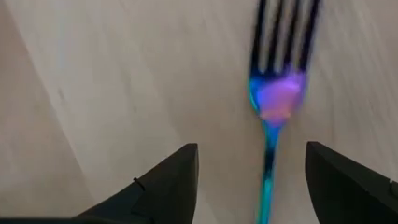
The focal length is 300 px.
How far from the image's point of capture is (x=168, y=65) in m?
0.125

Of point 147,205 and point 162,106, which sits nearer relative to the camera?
point 147,205

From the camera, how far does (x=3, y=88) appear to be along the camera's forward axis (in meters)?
0.137

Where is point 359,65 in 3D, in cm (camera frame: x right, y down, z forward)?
(6.4, -1.9, 11.4)

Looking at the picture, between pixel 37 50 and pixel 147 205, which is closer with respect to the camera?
pixel 147 205

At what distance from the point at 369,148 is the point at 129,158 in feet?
0.326

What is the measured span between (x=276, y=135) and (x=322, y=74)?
0.031 m

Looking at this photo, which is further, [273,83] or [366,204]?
[273,83]

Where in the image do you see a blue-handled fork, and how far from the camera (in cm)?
[269,101], 11.7 cm

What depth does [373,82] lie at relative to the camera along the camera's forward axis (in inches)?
4.47

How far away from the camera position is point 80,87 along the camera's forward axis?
0.132 meters

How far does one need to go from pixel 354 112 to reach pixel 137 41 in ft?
0.307

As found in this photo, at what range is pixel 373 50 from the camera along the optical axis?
4.43 inches

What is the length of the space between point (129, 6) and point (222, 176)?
0.080 meters

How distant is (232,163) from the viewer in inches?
4.91

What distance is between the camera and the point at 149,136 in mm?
129

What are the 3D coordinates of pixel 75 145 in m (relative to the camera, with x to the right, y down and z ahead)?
(-0.052, 0.015, 0.134)

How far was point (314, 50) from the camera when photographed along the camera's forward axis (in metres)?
0.116
